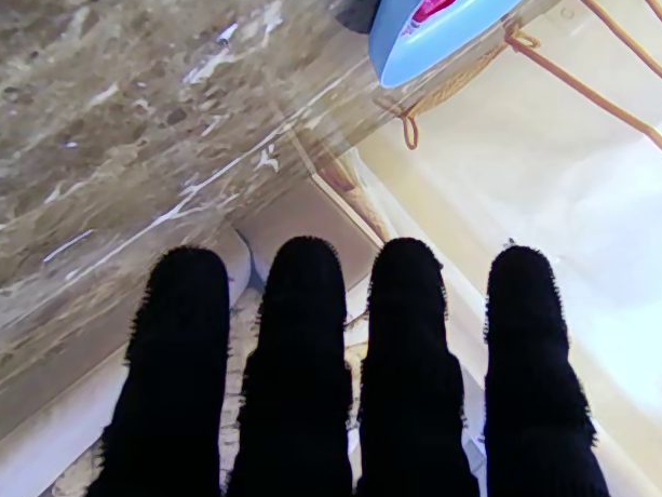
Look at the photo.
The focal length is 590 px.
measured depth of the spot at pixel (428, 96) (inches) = 22.7
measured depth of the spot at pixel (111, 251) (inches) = 13.3
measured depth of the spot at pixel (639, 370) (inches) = 20.4
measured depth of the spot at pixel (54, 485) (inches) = 20.1
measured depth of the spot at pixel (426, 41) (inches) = 13.0
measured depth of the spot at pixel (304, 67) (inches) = 11.1
